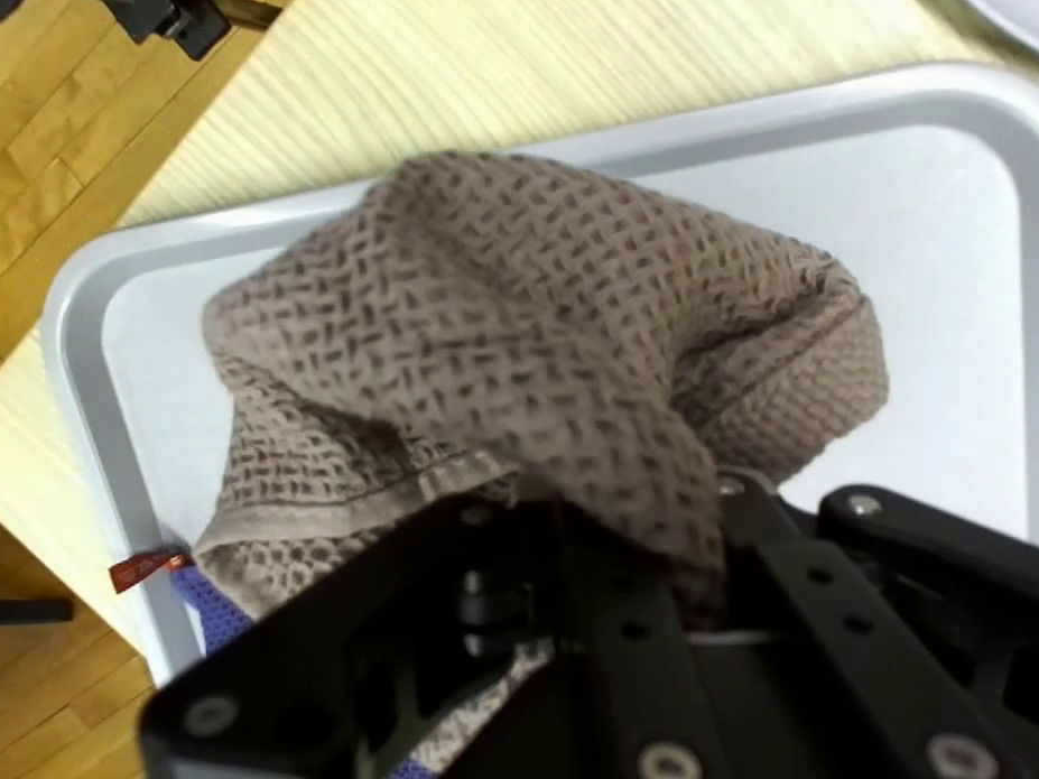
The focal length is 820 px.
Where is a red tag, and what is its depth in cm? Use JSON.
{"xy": [126, 573], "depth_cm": 37.6}
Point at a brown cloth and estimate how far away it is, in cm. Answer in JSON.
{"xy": [539, 326], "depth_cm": 12.8}
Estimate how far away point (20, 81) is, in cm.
112.9
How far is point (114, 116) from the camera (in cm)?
112.0
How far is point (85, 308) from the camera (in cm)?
36.1
